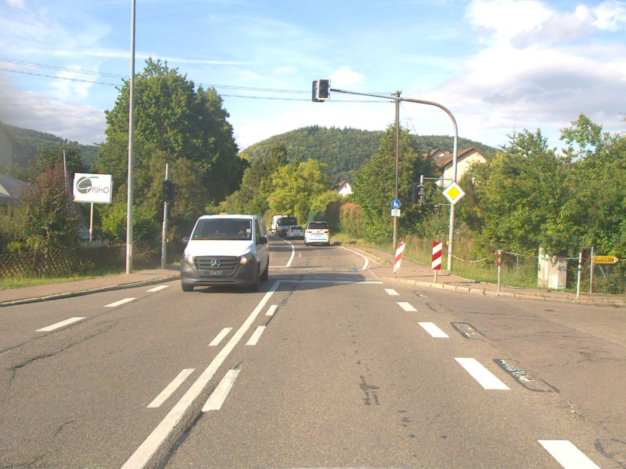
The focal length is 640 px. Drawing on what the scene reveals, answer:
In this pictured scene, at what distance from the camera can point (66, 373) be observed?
703 centimetres

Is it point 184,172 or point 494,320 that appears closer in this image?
point 494,320

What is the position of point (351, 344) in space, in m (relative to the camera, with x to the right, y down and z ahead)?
(0.52, 1.41, 8.68)

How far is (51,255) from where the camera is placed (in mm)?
20236

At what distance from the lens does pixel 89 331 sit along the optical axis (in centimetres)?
992

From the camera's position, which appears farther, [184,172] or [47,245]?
[184,172]

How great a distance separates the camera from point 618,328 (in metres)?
11.1

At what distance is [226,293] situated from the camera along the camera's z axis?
15.3 meters

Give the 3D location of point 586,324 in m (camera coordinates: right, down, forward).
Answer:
(4.92, 1.55, 11.59)

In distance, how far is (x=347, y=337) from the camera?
29.9ft

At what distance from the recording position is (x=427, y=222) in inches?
1568

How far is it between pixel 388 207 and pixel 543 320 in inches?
1280

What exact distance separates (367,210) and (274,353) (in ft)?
137

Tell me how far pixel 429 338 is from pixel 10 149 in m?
46.4

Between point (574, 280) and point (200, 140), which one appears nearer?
point (574, 280)

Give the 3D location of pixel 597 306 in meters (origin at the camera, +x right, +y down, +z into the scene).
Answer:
(6.81, 1.63, 15.43)

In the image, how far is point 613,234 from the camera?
18.8m

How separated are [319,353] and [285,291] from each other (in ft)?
26.0

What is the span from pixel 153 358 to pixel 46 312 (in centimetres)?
546

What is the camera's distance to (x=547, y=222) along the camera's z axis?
1895cm

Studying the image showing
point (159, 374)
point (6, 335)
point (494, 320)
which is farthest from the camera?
point (494, 320)

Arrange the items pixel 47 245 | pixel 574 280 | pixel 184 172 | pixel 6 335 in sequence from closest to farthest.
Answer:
pixel 6 335
pixel 574 280
pixel 47 245
pixel 184 172

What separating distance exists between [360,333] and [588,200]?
1254cm
